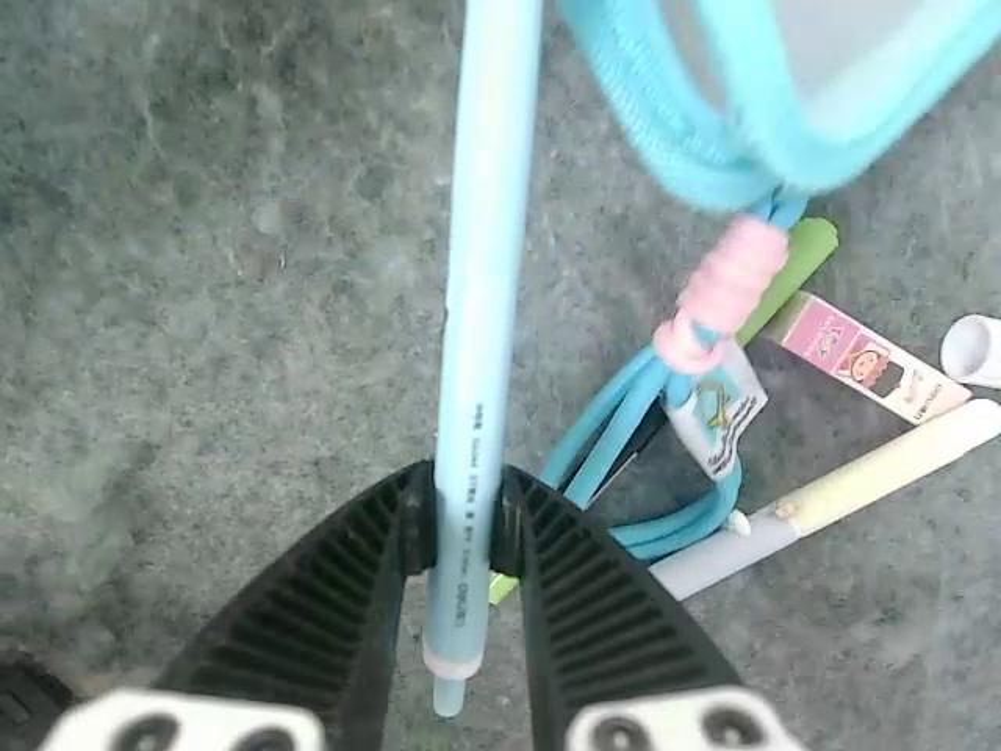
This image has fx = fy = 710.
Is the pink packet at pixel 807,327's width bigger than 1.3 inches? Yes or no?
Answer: no
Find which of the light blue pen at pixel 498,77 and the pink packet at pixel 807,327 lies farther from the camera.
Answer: pink packet
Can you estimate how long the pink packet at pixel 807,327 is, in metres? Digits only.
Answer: 0.055
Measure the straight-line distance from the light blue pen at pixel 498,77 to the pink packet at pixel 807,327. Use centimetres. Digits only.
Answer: 12.7
